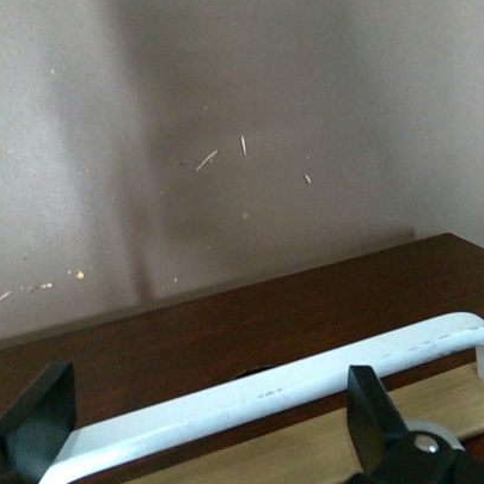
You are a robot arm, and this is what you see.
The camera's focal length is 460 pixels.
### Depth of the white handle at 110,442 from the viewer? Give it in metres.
0.144

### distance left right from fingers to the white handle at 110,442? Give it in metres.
left 0.030

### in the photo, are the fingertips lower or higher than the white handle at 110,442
higher

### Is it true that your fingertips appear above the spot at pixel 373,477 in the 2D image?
yes

